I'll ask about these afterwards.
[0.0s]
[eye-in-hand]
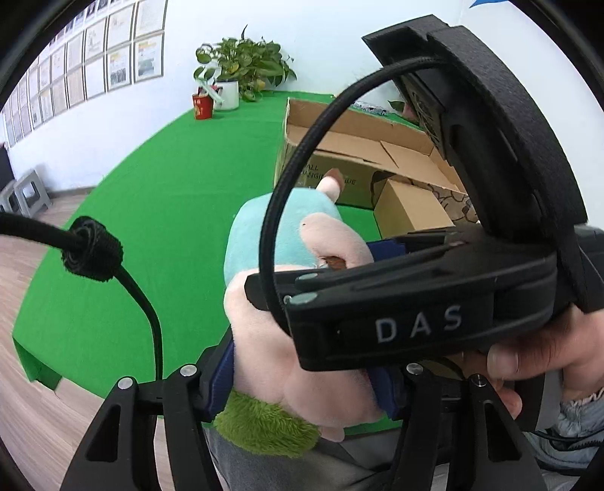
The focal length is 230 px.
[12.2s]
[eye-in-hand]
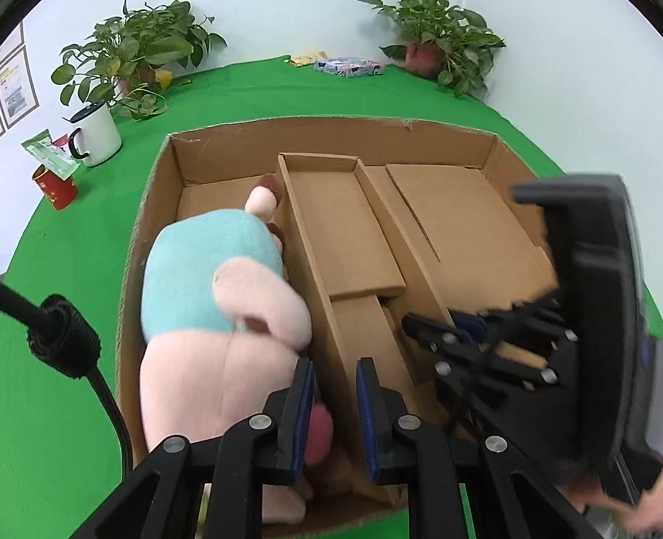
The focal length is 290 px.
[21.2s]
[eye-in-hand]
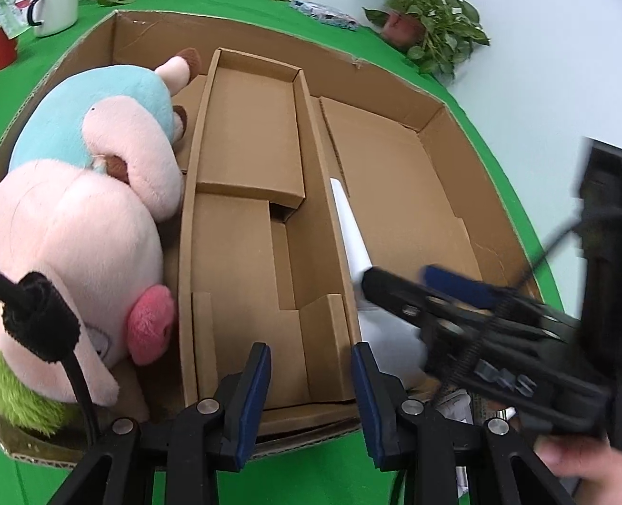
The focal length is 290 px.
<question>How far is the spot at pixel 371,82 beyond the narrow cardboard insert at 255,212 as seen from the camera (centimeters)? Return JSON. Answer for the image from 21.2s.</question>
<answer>{"value_cm": 15.0}</answer>
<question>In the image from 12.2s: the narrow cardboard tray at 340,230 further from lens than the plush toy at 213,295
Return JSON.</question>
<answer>{"value": true}</answer>
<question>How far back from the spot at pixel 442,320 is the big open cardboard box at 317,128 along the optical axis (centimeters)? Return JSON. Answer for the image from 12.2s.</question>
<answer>{"value_cm": 12.3}</answer>
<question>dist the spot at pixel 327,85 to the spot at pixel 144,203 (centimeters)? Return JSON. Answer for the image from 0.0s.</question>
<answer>{"value_cm": 118.0}</answer>
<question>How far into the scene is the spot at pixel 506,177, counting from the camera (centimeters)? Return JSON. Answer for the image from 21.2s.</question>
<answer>{"value_cm": 65.8}</answer>
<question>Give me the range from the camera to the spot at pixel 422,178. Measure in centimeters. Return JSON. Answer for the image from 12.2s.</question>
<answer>{"value_cm": 30.5}</answer>
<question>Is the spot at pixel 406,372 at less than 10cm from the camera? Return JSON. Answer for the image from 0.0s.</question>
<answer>{"value": true}</answer>
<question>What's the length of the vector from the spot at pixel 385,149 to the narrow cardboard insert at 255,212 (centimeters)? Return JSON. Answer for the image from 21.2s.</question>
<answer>{"value_cm": 24.0}</answer>
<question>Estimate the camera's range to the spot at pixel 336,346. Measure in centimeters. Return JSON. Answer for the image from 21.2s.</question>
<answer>{"value_cm": 13.5}</answer>
